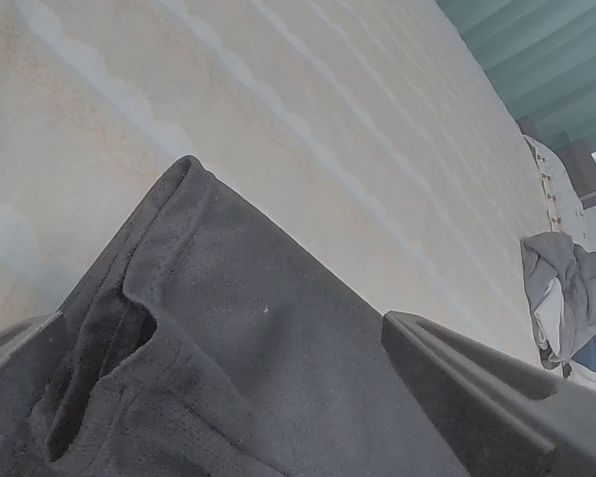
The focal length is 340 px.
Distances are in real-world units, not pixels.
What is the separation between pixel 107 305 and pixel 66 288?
0.016 metres

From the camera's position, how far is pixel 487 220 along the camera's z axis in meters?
0.477

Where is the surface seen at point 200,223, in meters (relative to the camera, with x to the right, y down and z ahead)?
(-0.043, -0.006, 0.148)

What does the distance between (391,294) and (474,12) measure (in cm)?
146.6

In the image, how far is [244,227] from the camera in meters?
0.166

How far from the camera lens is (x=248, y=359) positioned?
0.149 meters

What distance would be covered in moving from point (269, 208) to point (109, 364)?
10.9cm

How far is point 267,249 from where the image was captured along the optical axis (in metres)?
0.173

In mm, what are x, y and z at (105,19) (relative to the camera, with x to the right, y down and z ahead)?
(-93, -106, 128)

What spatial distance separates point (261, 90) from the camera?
0.201m

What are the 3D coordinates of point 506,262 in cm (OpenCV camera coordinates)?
(31.6, 4.7, 50.9)

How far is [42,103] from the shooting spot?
0.104 metres

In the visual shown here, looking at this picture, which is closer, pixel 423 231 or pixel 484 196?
pixel 423 231

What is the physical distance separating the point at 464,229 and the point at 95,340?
15.10 inches

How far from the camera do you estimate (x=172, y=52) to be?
0.513ft

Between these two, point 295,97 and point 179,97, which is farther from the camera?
point 295,97

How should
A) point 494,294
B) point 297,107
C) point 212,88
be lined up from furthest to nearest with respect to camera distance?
point 494,294, point 297,107, point 212,88

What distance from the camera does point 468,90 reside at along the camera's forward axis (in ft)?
2.322

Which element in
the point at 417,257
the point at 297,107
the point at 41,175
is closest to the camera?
the point at 41,175

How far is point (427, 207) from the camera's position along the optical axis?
1.076 ft

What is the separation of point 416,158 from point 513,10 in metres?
1.348

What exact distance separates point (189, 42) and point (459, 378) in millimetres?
193

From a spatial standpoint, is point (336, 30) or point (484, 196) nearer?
point (336, 30)
